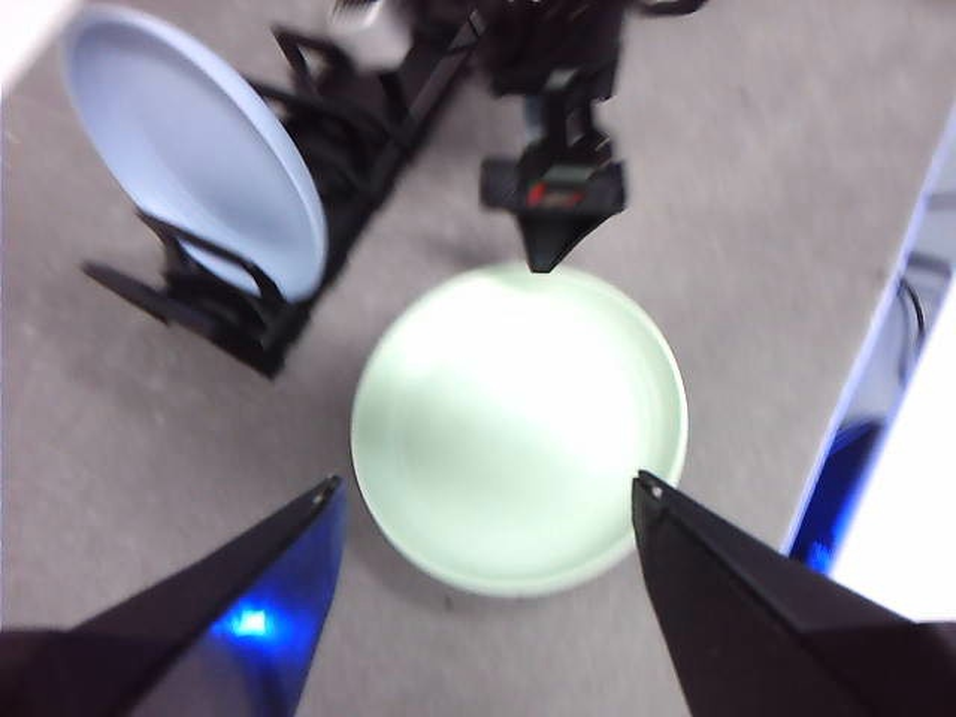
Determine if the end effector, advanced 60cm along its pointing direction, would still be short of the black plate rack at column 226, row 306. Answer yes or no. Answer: No.
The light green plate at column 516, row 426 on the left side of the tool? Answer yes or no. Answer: No.
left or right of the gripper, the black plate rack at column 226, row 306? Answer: Left for the black plate rack at column 226, row 306.
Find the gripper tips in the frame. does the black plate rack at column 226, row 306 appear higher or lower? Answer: The black plate rack at column 226, row 306 is higher in the frame.
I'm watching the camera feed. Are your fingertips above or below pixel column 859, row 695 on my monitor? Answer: In the picture, the fingertips are above pixel column 859, row 695.
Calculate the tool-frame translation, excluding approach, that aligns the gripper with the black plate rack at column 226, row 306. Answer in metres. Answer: In the gripper frame, pointing the fingers straight at the black plate rack at column 226, row 306 calls for a shift of 0.186m to the left and 0.062m down.
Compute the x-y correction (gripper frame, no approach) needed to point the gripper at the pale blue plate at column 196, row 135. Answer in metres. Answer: The sideways and vertical offset from the gripper's axis to the pale blue plate at column 196, row 135 is 0.187m to the left and 0.054m up.
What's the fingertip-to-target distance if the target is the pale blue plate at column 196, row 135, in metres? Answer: The fingertips are 0.394m from the pale blue plate at column 196, row 135.
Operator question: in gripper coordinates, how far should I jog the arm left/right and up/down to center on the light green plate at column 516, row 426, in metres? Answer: The alignment correction needed for the light green plate at column 516, row 426 in the tool frame is 0.017m to the right and 0.115m down.
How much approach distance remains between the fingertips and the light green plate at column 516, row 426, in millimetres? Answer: Around 265mm to go.
